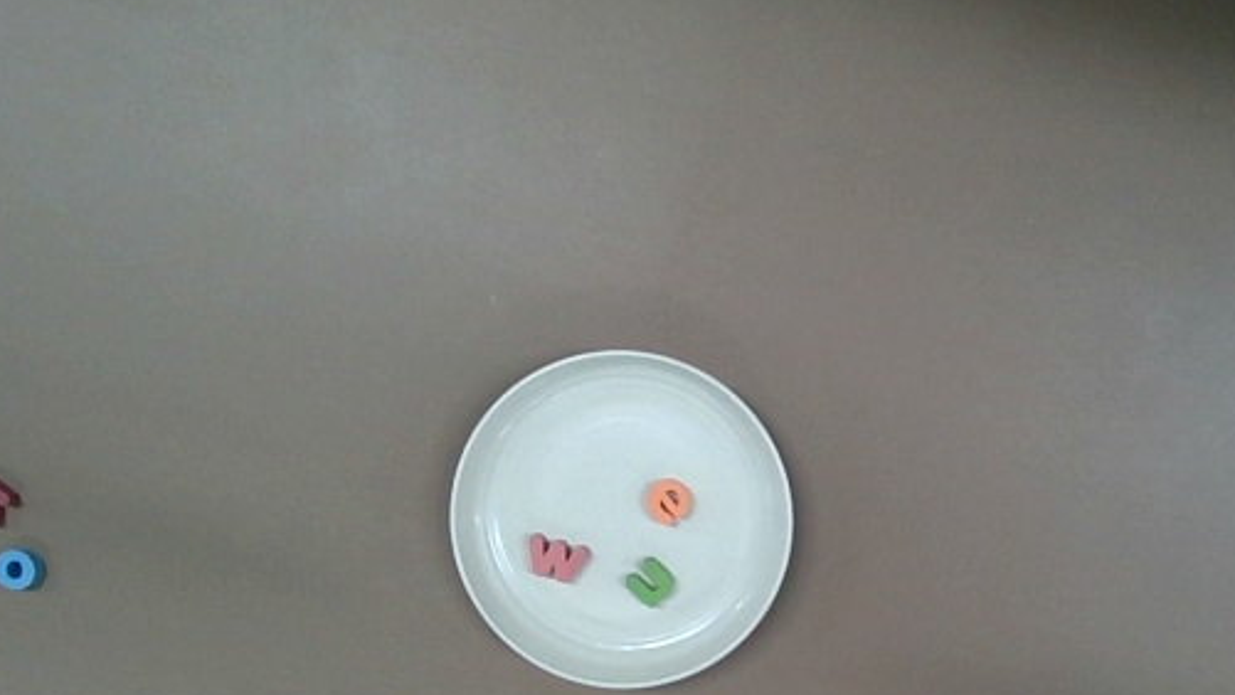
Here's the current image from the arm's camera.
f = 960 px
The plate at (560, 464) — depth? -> 57.0 centimeters
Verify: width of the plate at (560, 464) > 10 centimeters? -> yes
